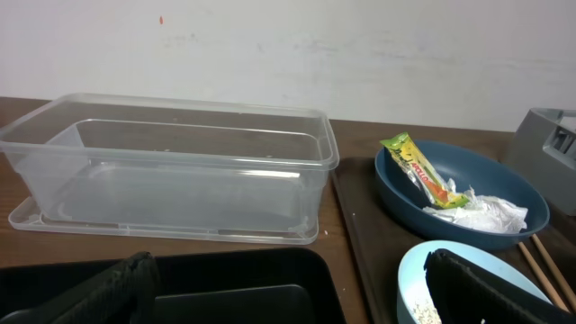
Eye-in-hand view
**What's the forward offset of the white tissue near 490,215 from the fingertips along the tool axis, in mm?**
205 mm.

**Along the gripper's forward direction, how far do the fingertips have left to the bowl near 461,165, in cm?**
It's 31.4 cm.

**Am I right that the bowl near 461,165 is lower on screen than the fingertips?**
No.

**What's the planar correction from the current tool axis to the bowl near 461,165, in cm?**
In the tool frame, pointing the fingers straight at the bowl near 461,165 calls for a shift of 25.2 cm to the right and 12.0 cm down.

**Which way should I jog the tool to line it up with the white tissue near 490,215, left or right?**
right

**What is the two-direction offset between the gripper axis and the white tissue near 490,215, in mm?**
The in-plane displacement from the gripper axis to the white tissue near 490,215 amounts to 232 mm to the right and 131 mm down.

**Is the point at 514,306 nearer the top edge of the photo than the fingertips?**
No.

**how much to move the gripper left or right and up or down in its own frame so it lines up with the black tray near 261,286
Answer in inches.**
To line the gripper up with the black tray near 261,286 in its own frame, it should move 1.0 in to the left and 5.8 in down.

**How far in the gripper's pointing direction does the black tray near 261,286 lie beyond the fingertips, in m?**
0.118 m forward.

